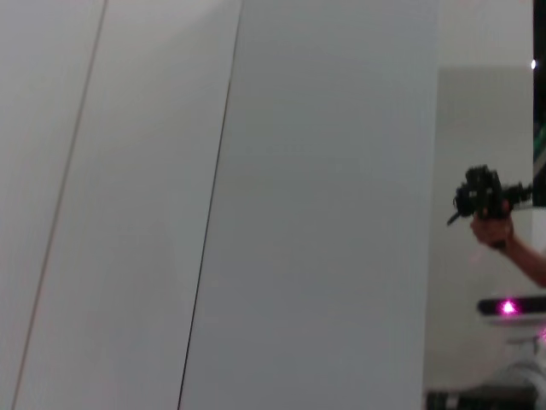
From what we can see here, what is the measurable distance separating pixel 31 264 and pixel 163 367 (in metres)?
0.344

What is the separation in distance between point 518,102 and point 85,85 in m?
1.783

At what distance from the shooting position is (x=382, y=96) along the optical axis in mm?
957

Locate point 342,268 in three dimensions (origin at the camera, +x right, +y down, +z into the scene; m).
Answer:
(0.127, 0.103, 0.876)

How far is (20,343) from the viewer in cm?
51.3

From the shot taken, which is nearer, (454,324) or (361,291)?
(361,291)

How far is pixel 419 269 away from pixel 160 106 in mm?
487

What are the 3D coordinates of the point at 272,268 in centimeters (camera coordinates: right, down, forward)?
(0.9, 10.5, 88.9)

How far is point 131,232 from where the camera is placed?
699 mm

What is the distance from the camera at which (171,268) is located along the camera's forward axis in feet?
2.676

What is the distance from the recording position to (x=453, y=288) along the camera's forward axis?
71.70 inches

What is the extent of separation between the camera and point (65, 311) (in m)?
0.575

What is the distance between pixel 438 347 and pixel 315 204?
1.092 m

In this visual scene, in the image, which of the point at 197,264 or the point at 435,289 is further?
the point at 435,289

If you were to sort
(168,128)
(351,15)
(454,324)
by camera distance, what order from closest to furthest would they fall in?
(168,128)
(351,15)
(454,324)

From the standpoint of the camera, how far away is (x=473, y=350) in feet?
5.753

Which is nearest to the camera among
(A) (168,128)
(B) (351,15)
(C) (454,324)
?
(A) (168,128)

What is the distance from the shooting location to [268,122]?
97.1 cm

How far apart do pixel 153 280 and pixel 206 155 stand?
267 millimetres

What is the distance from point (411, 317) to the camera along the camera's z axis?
844 mm

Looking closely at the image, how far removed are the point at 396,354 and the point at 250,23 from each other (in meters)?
0.681

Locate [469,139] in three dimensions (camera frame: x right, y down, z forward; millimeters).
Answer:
(751, -252, 1944)

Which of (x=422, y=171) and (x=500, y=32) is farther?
(x=500, y=32)
